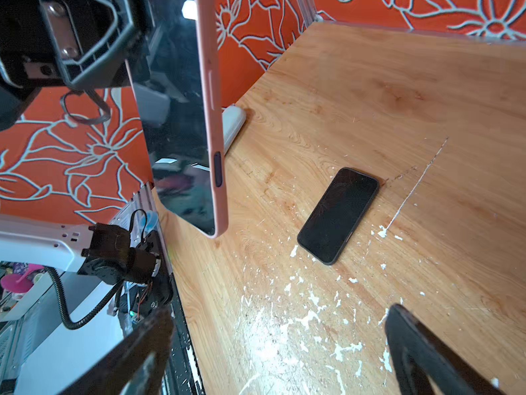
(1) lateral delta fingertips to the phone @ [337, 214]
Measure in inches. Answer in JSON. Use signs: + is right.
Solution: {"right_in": 3.5}
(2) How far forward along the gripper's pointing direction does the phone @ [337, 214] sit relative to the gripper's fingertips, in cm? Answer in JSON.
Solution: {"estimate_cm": 24.7}
